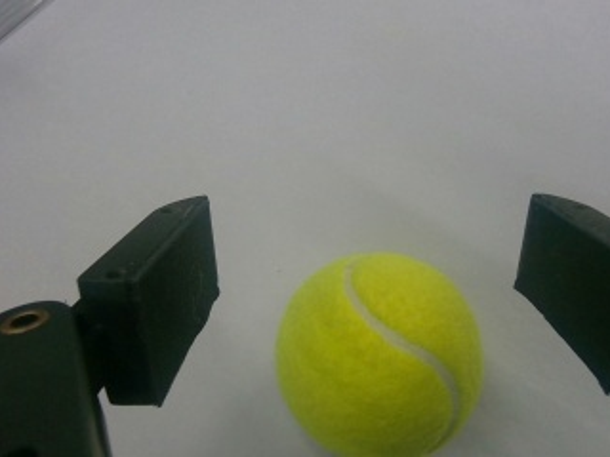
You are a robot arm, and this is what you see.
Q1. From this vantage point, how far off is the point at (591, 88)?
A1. 7.4 inches

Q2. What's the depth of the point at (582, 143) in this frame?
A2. 7.0 inches

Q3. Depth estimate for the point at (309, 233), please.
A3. 7.7 inches

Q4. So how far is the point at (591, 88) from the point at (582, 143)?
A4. 1.3 inches

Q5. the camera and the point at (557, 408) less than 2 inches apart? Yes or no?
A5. no

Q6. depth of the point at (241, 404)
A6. 6.7 inches

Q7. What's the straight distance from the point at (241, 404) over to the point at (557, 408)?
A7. 4.7 inches

